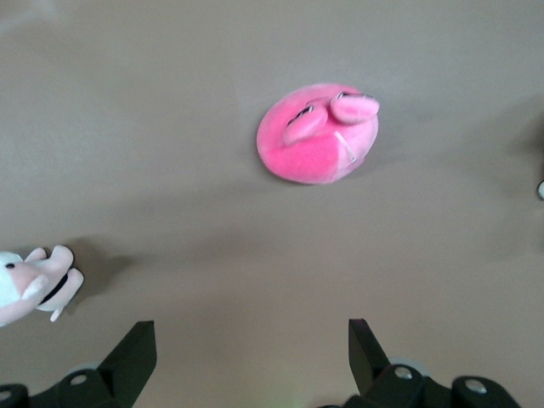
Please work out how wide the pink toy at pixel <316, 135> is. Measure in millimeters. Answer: 185
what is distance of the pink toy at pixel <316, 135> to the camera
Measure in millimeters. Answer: 449
